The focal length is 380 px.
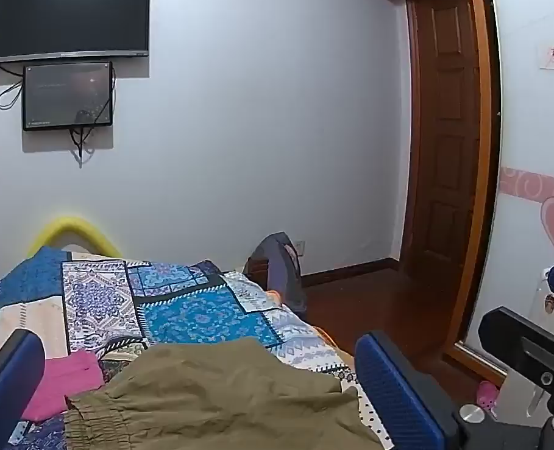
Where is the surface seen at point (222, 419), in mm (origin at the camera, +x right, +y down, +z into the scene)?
(-60, 248, 427)

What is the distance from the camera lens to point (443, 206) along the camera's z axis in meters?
2.221

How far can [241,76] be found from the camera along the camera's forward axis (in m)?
1.773

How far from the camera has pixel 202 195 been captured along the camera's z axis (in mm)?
1810

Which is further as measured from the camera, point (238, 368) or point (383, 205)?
point (383, 205)

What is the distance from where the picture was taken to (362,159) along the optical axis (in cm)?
231.7

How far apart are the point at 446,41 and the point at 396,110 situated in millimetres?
610

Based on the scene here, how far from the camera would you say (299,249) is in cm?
221.6

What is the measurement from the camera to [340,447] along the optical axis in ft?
1.385

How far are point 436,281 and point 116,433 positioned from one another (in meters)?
2.285

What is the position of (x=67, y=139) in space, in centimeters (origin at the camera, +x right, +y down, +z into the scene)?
(-89.4, -38.1, 141.5)

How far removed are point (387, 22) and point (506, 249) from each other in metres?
1.727

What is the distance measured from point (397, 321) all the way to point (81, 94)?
6.198ft

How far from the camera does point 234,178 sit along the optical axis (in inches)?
74.20

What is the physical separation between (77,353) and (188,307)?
0.275m

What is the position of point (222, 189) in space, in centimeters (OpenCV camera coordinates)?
(-27.3, -18.1, 186.2)

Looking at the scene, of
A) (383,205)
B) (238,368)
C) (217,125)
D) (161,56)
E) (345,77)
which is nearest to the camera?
(238,368)

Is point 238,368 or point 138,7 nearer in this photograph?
point 238,368

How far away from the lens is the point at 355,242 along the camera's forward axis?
2461 millimetres

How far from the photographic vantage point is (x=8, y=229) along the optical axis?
1345mm

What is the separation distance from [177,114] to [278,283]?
943mm

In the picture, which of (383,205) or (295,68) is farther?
(383,205)

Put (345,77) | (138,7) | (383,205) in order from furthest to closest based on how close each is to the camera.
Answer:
(383,205), (345,77), (138,7)
